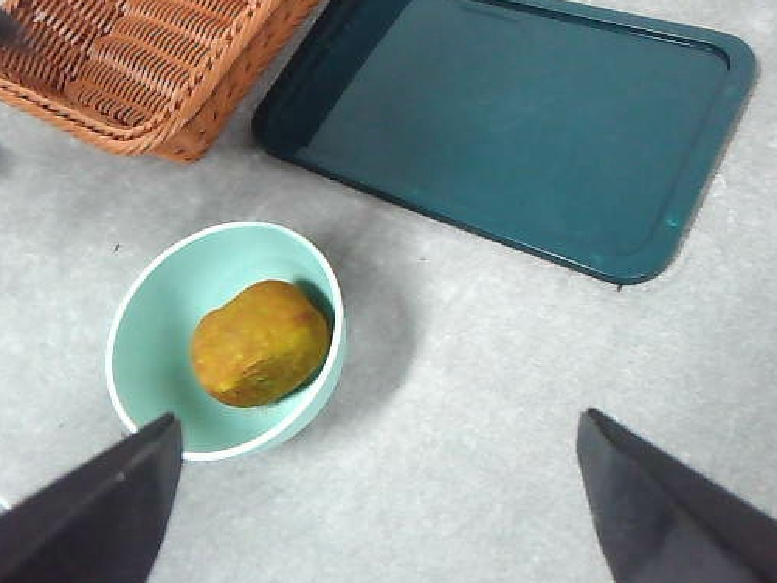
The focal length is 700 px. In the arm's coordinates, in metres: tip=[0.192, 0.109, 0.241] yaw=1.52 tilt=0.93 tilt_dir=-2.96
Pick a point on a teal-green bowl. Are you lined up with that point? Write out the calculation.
Teal-green bowl: at (217, 261)
Spot straight below the gripper: (520, 577)
Offset right in the picture ≈ -0.142 m
Offset up in the picture ≈ 0.154 m
Picture right, in the arm's axes = (cos(yaw), sin(yaw)) = (cos(1.52), sin(1.52)) = (0.051, 0.999)
Picture up, in the arm's axes = (-sin(yaw), cos(yaw)) = (-0.999, 0.051)
Move = offset right * picture right + offset up * picture up = -0.142 * (0.051, 0.999) + 0.154 * (-0.999, 0.051) = (-0.161, -0.134) m
New position = tip + move = (0.192, 0.109) + (-0.161, -0.134) = (0.031, -0.025) m
Distance to move = sqrt((-0.161)^2 + (-0.134)^2) = 0.209 m
Lined up (within 0.02 m)? 0.209 >= 0.02, so no
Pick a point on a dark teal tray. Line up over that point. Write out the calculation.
Dark teal tray: at (555, 127)
Spot straight below the gripper: (520, 577)
Offset right in the picture ≈ 0.043 m
Offset up in the picture ≈ 0.233 m
Picture right, in the arm's axes = (cos(yaw), sin(yaw)) = (cos(1.52), sin(1.52)) = (0.051, 0.999)
Picture up, in the arm's axes = (-sin(yaw), cos(yaw)) = (-0.999, 0.051)
Move = offset right * picture right + offset up * picture up = 0.043 * (0.051, 0.999) + 0.233 * (-0.999, 0.051) = (-0.231, 0.055) m
New position = tip + move = (0.192, 0.109) + (-0.231, 0.055) = (-0.039, 0.164) m
Distance to move = sqrt((-0.231)^2 + 0.055^2) = 0.237 m
Lined up before moving (within 0.02 m)? 0.237 >= 0.02, so no
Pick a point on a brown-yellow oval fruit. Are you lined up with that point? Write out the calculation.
Brown-yellow oval fruit: at (259, 346)
Spot straight below the gripper: (520, 577)
Offset right in the picture ≈ -0.110 m
Offset up in the picture ≈ 0.100 m
Picture right, in the arm's axes = (cos(yaw), sin(yaw)) = (cos(1.52), sin(1.52)) = (0.051, 0.999)
Picture up, in the arm's axes = (-sin(yaw), cos(yaw)) = (-0.999, 0.051)
Move = offset right * picture right + offset up * picture up = -0.110 * (0.051, 0.999) + 0.100 * (-0.999, 0.051) = (-0.106, -0.105) m
New position = tip + move = (0.192, 0.109) + (-0.106, -0.105) = (0.086, 0.004) m
Distance to move = sqrt((-0.106)^2 + (-0.105)^2) = 0.149 m
Lined up (within 0.02 m)? 0.149 >= 0.02, so no
